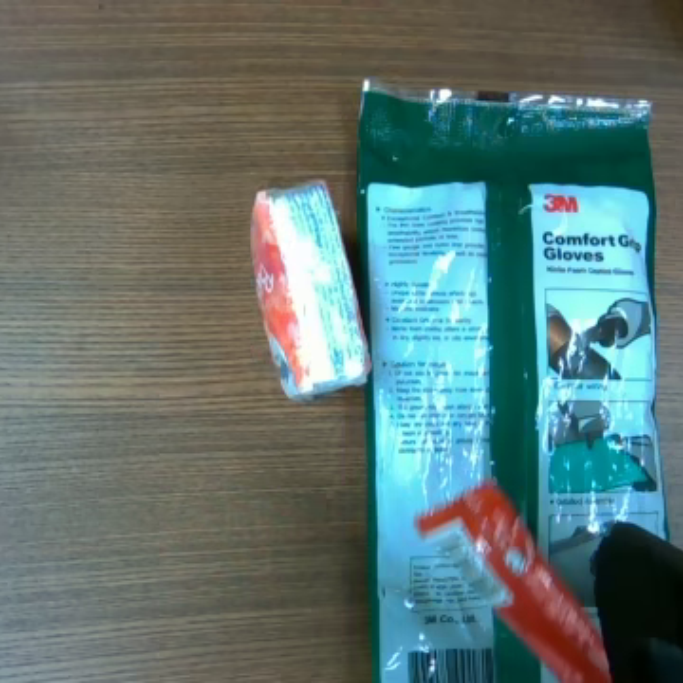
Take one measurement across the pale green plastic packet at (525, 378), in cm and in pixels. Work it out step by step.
True size ≈ 12.3 cm
Edge pixels: (371, 385), (654, 374)
Apparent size = √((654 − 371)² + (385 − 374)²) = 283 px
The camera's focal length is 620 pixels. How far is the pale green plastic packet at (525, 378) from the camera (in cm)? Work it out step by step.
Distance from the camera = focal length × true size / apparent size = 620 × 12.3 / 283 = 26.9 cm
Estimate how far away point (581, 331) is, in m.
0.259
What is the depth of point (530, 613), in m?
0.240
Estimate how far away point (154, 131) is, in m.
0.264
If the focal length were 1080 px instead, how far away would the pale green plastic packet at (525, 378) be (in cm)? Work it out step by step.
Distance from the camera = focal length × true size / apparent size = 1080 × 12.3 / 283 = 46.9 cm
